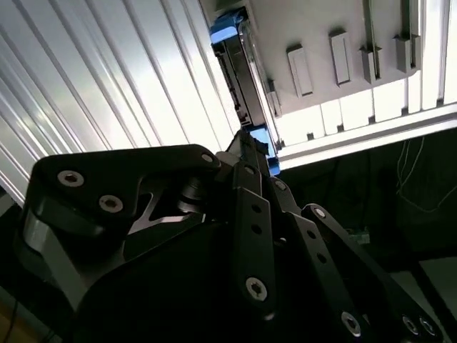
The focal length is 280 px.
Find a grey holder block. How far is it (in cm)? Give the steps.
Position in the image: (295, 53)
Opposite edges: (294, 47), (305, 95)
Apparent size = √((305 − 294)² + (95 − 47)²) = 49 px
True size ≈ 5.6 cm
Distance = focal length × true size ÷ apparent size = 280 × 5.6 ÷ 49 = 32.0 cm
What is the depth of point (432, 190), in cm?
138.4
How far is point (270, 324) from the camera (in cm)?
6.0
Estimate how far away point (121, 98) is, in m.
0.368
